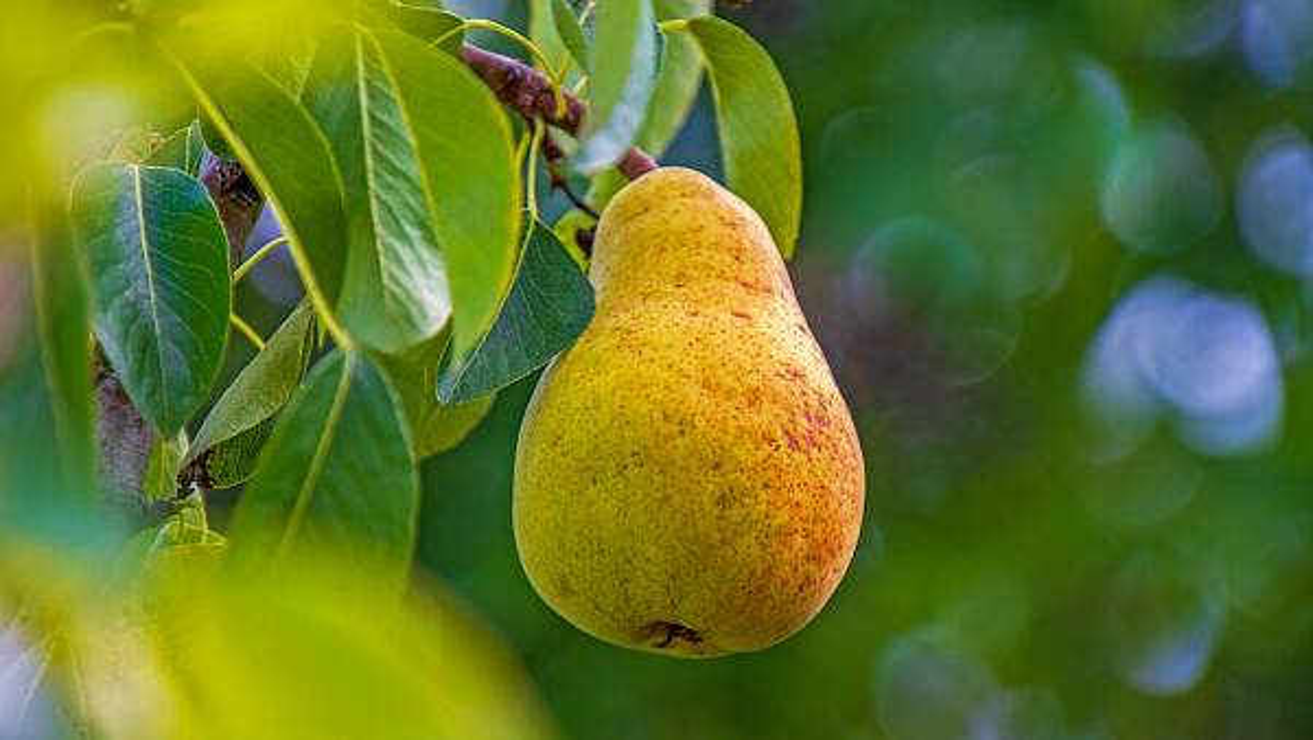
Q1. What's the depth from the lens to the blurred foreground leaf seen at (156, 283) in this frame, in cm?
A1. 61.5

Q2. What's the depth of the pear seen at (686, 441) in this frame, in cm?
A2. 66.8

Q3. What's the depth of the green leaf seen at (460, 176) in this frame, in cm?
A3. 56.8

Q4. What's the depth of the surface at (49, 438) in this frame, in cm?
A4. 48.4

